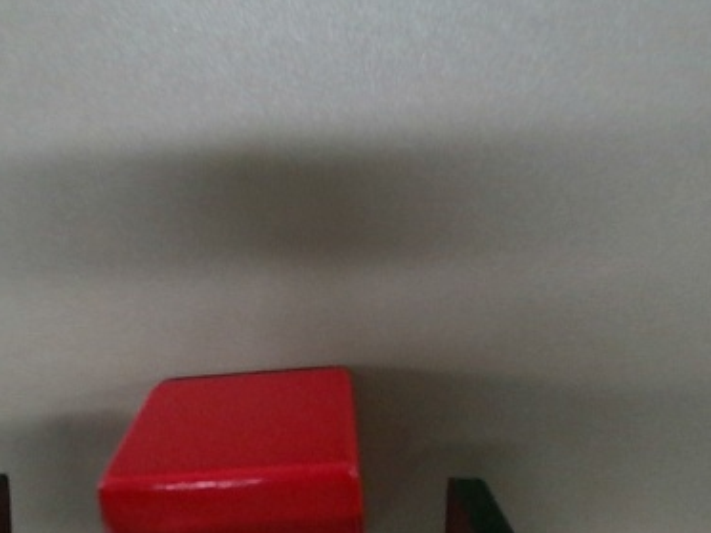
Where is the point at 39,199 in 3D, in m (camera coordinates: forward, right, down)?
(0.169, -0.075, -0.016)

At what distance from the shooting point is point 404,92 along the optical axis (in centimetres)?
16.7

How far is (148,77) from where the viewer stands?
16.3 cm

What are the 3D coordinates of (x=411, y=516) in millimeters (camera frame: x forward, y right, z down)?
(194, 14, 63)

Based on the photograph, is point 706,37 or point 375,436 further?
point 375,436

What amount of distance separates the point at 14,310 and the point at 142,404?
39 millimetres

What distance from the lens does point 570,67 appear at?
167 mm

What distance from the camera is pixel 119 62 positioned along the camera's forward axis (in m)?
0.162

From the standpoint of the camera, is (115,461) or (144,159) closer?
(115,461)

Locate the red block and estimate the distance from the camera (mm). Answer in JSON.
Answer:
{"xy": [234, 512], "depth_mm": 138}

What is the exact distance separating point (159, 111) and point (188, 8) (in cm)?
2.4

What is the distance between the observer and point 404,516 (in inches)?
7.64

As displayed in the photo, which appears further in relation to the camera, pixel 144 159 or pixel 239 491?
pixel 144 159

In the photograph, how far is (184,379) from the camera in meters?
0.181

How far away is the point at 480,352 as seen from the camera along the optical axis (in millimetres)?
184

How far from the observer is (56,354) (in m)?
0.179

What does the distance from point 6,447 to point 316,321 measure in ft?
0.285

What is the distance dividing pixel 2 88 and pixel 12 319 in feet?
0.185
